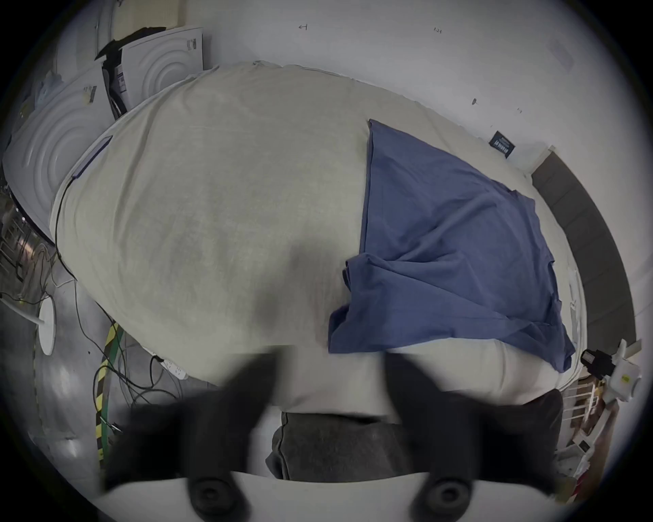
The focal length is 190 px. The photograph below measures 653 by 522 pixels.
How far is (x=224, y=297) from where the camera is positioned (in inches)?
5.52

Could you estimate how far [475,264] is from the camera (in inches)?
8.18

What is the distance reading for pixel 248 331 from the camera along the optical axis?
0.138 meters

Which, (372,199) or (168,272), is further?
(372,199)

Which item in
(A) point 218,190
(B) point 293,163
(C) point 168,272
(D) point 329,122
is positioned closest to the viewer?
(C) point 168,272

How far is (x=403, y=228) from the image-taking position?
0.200 meters

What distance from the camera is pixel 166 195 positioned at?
0.155 m

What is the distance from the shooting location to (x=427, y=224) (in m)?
0.208

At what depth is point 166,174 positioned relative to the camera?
0.532 ft

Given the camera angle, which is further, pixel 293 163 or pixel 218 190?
pixel 293 163

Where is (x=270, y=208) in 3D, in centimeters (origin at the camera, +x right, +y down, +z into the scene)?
(-5.4, -5.1, 17.6)

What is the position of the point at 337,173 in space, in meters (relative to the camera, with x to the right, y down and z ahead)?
(0.013, -0.103, 0.210)

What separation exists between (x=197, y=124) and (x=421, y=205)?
13.41 inches

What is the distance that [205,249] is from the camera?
0.487ft

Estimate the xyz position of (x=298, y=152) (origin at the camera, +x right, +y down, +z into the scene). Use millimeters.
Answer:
(-34, -134, 210)

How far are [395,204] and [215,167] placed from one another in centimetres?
21.1

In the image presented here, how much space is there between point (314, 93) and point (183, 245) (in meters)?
0.356

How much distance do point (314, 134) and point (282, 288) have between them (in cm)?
21.2

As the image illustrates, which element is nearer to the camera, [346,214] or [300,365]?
[300,365]

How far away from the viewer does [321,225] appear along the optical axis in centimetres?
18.1

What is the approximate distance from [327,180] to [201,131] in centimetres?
20.3

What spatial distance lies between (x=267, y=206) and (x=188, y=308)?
117mm

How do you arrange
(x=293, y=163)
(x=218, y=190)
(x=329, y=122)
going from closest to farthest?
1. (x=218, y=190)
2. (x=293, y=163)
3. (x=329, y=122)
